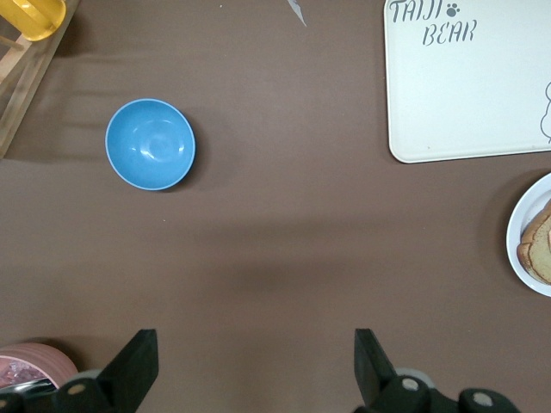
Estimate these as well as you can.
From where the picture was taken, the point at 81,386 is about 104 millimeters away.
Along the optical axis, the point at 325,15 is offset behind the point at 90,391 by 406 millimeters.
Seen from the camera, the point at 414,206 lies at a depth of 552 millimeters.
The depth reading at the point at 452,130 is 533 millimeters.
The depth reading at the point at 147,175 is 529 millimeters.
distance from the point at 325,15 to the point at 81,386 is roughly 555 millimeters
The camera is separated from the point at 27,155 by 546 millimeters.
